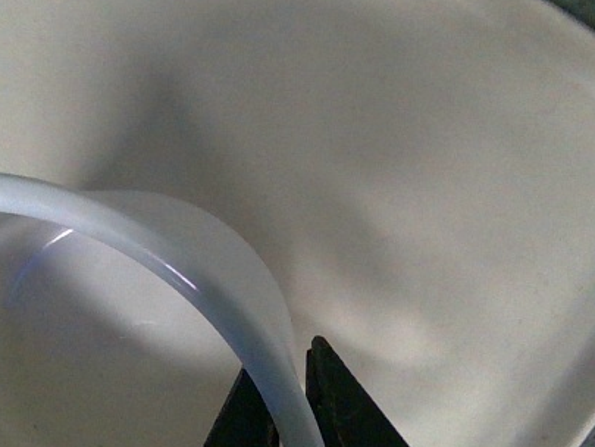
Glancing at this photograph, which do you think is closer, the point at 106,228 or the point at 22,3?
the point at 106,228

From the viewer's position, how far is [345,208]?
0.18 m

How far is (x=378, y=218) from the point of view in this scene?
7.14 inches

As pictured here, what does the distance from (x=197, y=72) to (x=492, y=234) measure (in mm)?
104

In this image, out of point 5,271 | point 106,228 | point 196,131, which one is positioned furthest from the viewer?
point 196,131

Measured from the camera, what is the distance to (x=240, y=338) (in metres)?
0.07

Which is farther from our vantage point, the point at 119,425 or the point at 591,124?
the point at 591,124

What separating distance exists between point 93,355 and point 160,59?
0.09 metres

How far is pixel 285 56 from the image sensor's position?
0.603ft

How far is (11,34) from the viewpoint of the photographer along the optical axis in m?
0.18

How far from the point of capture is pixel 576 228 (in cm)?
18.4

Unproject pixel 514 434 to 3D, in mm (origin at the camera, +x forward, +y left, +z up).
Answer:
(178, -64, -62)

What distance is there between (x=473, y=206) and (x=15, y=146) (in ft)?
0.47

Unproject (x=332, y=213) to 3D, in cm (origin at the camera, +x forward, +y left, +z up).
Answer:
(18.1, -1.0, 0.3)

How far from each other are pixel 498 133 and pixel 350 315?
72 mm

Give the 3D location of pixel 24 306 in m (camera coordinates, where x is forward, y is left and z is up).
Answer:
(0.166, 0.081, -0.025)

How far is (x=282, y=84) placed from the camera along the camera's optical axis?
0.601 ft

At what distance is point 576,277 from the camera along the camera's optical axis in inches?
7.20

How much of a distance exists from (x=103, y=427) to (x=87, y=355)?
0.02 m

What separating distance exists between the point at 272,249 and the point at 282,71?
2.19 inches

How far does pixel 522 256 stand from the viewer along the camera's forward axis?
183 millimetres

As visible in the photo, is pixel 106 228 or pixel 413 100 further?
pixel 413 100

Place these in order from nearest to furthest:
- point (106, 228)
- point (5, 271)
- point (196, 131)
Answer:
point (106, 228) → point (5, 271) → point (196, 131)
